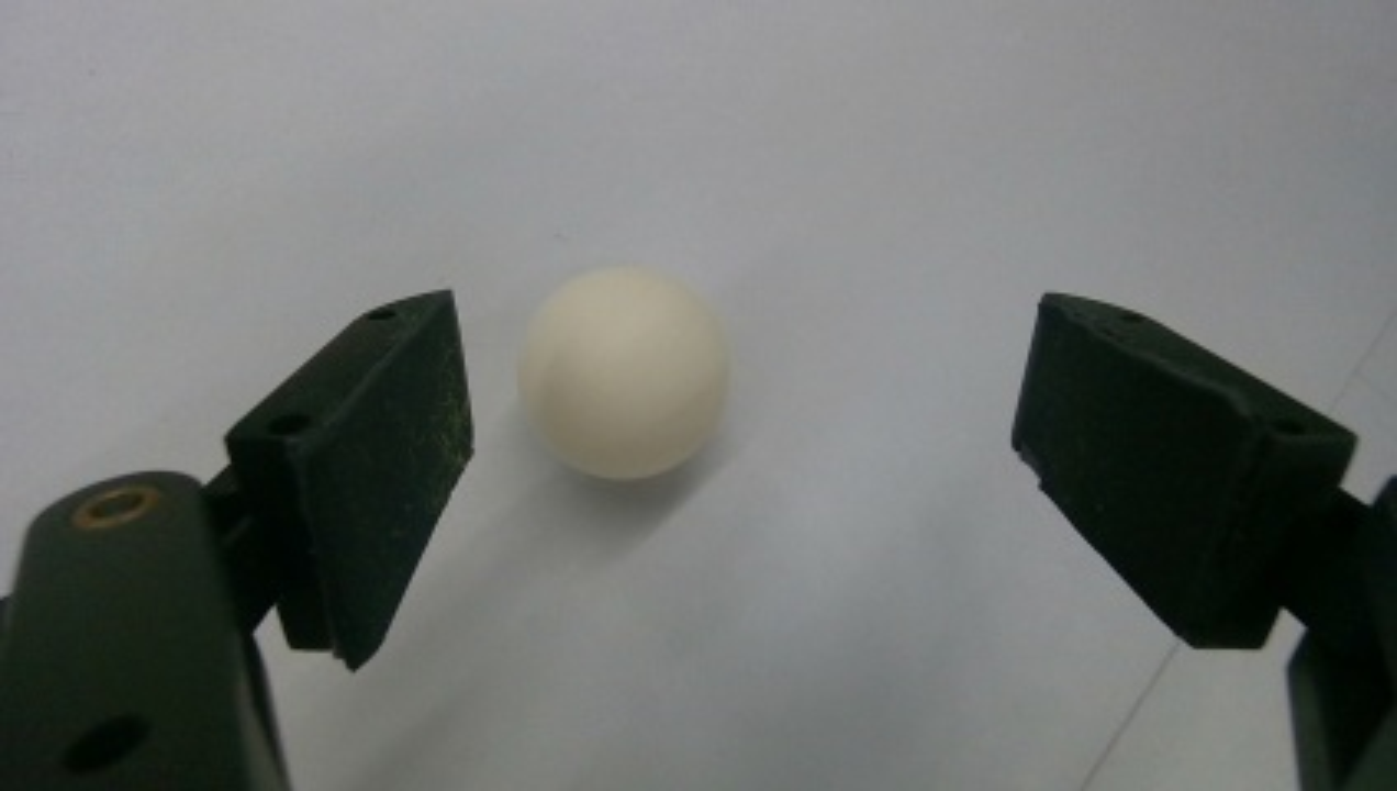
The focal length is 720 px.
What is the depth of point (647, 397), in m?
0.123
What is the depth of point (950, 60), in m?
0.221
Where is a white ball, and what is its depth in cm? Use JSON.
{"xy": [624, 360], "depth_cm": 12.1}
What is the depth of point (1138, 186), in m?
0.214
